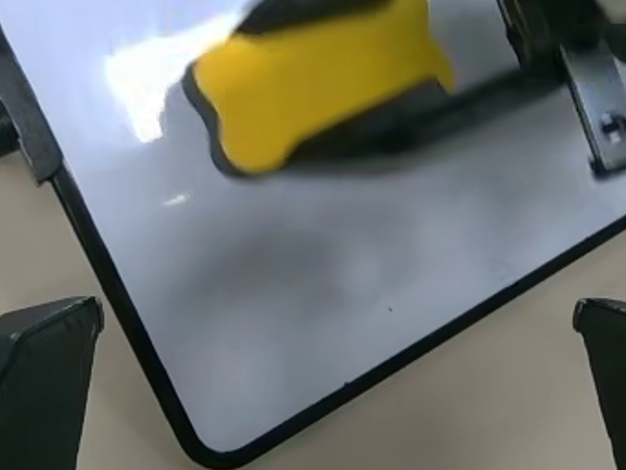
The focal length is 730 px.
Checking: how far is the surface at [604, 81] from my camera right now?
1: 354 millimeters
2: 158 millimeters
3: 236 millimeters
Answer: 2: 158 millimeters
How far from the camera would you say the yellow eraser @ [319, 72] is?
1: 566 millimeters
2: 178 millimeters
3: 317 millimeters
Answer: 2: 178 millimeters
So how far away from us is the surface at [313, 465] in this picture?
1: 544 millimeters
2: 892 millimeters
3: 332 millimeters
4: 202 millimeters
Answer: 4: 202 millimeters
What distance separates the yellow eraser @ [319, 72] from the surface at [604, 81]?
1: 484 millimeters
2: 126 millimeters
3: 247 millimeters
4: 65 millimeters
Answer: 4: 65 millimeters
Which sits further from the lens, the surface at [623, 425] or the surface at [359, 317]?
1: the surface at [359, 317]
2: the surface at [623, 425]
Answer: 1: the surface at [359, 317]
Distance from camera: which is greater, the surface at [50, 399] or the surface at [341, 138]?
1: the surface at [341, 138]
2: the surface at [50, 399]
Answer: 1: the surface at [341, 138]
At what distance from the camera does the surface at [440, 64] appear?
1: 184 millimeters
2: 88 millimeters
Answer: 1: 184 millimeters
